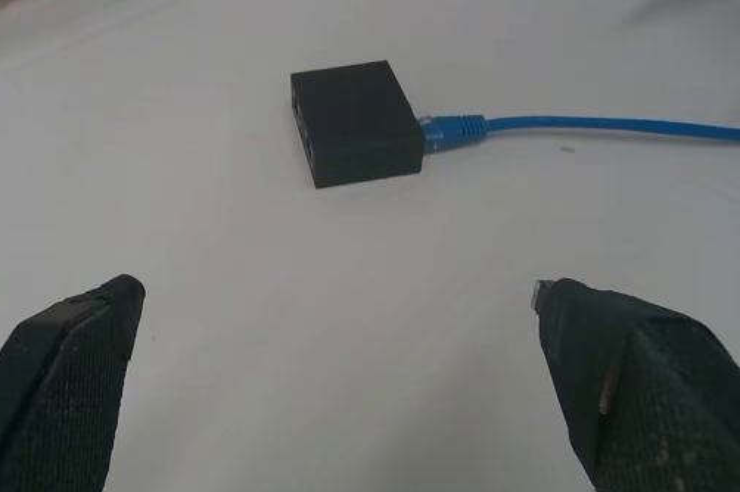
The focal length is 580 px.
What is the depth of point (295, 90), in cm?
24.3
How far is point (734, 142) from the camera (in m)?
0.227
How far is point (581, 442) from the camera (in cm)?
8.5
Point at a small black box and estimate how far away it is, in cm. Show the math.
Location: (361, 136)
Endpoints: (300, 132), (413, 114)
Size in pixels = √((413 - 300)² + (132 - 114)²) = 114 px
True size ≈ 4.5 cm
Depth = focal length · true size / size in pixels = 580 · 4.5 / 114 = 22.9 cm
